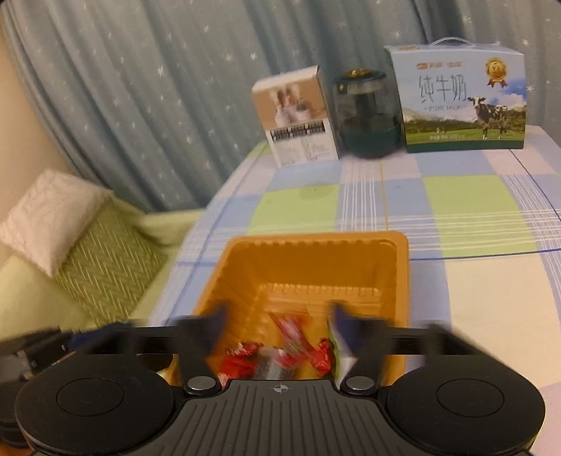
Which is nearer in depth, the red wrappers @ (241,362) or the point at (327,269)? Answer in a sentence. Of the red wrappers @ (241,362) and the point at (327,269), the one in front from the camera's view is the red wrappers @ (241,362).
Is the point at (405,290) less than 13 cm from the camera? No
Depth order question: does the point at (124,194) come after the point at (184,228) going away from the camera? Yes
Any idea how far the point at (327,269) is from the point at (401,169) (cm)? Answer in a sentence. Going straight from the point at (327,269) to the point at (401,169) covers 26.3 cm.
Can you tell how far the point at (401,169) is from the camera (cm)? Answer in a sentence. The camera sees the point at (401,169) at a depth of 44.5 cm.
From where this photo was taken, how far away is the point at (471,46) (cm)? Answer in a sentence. The point at (471,46) has a depth from the camera of 31.1 cm.
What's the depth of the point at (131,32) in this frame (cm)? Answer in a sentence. The camera is separated from the point at (131,32) by 58.8 cm.
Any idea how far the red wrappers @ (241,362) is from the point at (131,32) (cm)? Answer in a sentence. A string stretched from the red wrappers @ (241,362) to the point at (131,32) would measure 93.5 cm.
